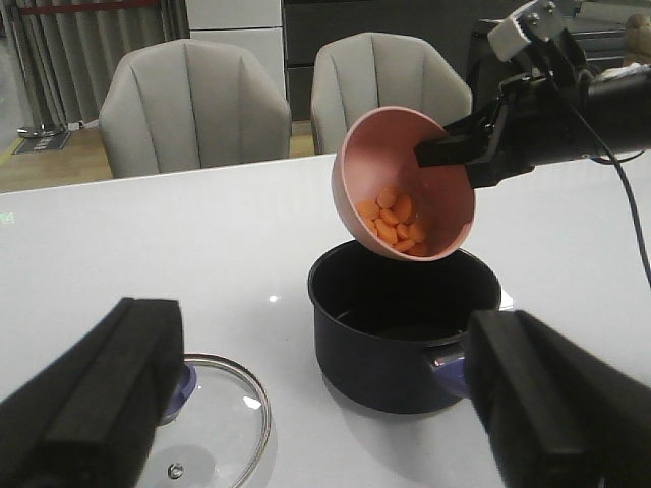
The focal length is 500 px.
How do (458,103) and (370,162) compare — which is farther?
(458,103)

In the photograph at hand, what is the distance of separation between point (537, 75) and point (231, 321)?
1.247ft

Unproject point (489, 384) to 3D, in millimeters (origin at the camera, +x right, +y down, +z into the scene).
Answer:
(31, 31, 95)

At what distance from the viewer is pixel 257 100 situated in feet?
4.348

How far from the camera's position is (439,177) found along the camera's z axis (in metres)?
0.441

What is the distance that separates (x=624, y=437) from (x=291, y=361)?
0.439m

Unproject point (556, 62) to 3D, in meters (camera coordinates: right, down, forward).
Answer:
(0.156, -0.107, 0.340)

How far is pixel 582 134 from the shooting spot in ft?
1.140

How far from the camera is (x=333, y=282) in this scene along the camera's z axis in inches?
20.08

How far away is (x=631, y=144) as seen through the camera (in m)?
0.341

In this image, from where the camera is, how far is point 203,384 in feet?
1.517

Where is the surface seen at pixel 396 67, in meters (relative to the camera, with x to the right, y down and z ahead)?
(0.201, -0.444, 1.441)

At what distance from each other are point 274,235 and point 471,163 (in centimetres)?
40.7

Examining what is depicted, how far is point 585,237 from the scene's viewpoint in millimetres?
683

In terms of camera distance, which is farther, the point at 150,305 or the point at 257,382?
the point at 257,382

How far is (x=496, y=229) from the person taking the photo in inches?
27.95

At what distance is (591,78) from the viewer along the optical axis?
13.90 inches

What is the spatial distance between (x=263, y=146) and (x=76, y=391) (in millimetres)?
1303

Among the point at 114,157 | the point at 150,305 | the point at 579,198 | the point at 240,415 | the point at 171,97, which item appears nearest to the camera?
the point at 150,305

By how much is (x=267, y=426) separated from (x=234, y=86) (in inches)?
42.97

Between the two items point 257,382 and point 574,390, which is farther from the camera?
point 257,382

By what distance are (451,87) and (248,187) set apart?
0.793 m

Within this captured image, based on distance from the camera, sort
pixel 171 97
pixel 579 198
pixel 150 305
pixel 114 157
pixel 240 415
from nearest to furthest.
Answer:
pixel 150 305 < pixel 240 415 < pixel 579 198 < pixel 114 157 < pixel 171 97
